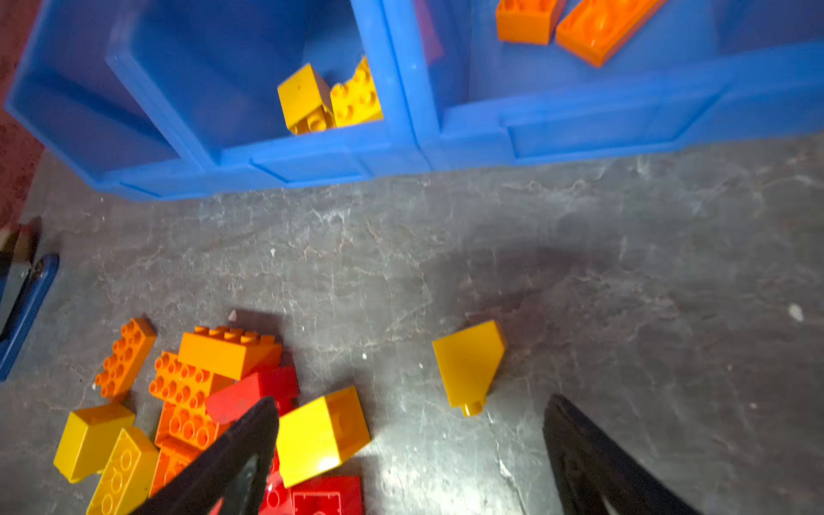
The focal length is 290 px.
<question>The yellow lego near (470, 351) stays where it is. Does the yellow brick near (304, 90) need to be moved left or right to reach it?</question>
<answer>right</answer>
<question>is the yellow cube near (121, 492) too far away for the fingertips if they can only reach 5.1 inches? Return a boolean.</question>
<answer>true</answer>
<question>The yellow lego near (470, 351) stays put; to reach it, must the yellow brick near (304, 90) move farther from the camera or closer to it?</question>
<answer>closer</answer>
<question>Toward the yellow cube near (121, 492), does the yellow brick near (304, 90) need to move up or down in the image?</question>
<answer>down</answer>
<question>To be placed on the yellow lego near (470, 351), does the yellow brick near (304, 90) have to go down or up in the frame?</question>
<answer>down</answer>
